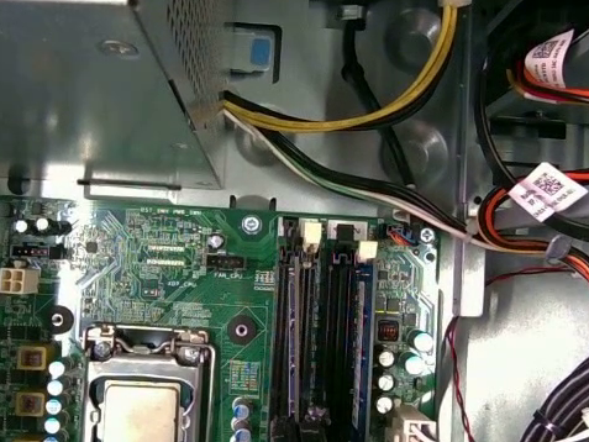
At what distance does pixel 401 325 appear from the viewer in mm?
199

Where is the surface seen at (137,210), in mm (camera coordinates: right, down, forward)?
(-65, -4, 199)

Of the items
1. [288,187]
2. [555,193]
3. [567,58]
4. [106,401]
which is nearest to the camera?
[555,193]

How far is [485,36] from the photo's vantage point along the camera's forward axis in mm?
221

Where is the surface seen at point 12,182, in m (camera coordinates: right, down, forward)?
(-0.120, -0.017, 0.203)

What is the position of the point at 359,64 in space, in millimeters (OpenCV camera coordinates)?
(29, -69, 223)

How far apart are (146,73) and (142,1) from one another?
2.0cm

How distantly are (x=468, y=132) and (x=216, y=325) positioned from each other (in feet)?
0.446

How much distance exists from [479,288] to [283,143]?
104 mm

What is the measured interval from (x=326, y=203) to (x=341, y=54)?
0.221 ft

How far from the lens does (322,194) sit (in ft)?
0.698

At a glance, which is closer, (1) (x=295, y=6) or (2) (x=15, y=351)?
(2) (x=15, y=351)

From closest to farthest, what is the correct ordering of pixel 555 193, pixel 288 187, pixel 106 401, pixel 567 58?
pixel 555 193 < pixel 567 58 < pixel 106 401 < pixel 288 187

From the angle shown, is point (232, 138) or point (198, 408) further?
point (232, 138)

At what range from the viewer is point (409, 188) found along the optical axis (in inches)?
8.05

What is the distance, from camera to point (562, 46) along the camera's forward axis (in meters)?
0.152

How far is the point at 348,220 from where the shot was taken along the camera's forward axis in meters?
0.205

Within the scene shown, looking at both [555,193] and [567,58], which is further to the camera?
[567,58]

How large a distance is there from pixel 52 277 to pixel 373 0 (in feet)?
0.602

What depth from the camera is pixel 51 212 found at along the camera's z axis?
7.73 inches

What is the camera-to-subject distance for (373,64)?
224mm

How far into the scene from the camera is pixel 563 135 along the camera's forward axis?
0.221 meters

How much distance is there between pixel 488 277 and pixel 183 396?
0.141 m
